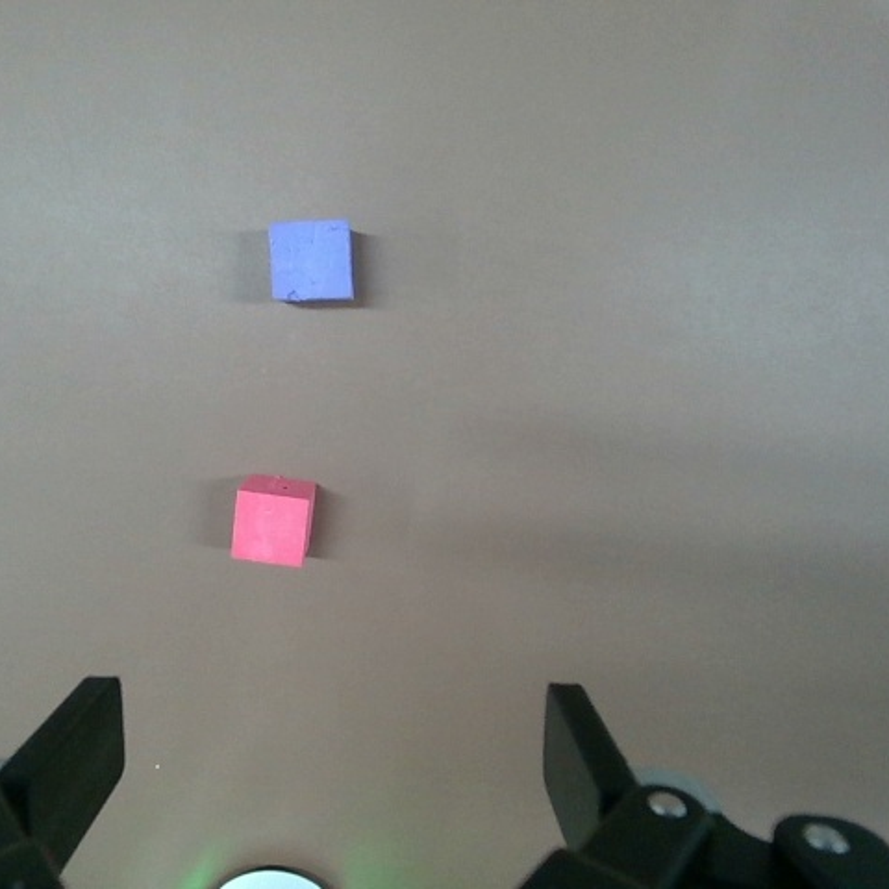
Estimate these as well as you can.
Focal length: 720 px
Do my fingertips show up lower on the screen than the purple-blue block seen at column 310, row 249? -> Yes.
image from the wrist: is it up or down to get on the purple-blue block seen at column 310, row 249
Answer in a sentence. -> The gripper should go up.
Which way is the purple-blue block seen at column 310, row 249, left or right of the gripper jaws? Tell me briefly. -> Left.
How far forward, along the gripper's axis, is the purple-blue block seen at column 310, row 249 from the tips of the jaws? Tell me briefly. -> Roughly 407 millimeters ahead of the tips.
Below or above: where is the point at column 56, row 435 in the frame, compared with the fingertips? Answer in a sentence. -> The point at column 56, row 435 appears above the fingertips in the frame.
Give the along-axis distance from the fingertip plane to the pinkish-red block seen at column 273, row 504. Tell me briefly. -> 426 millimeters or so.
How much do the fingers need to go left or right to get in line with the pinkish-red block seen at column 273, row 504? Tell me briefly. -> Should be 78 millimeters to the left.
